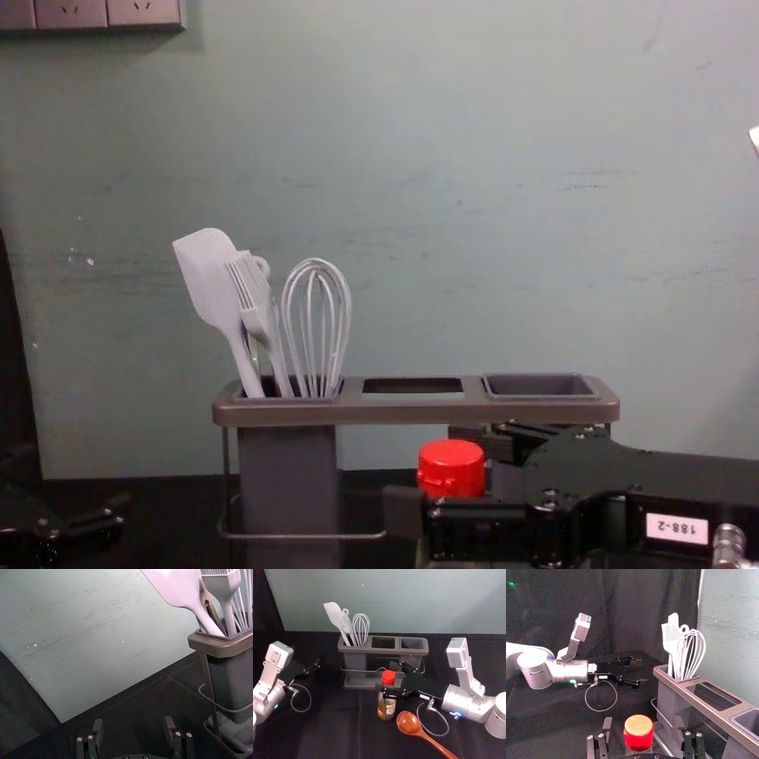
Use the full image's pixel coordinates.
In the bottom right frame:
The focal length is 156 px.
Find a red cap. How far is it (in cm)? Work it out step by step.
Pixel: (638, 733)
Endpoints: (623, 733), (654, 733)
Apparent span = 654 - 623 = 31 px
Actual span ≈ 3.1 cm
Distance = focal length × actual span / apparent span = 156 × 3.1 / 31 = 15.6 cm
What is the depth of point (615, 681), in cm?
40.3
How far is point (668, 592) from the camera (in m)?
0.814
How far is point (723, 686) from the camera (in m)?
0.813
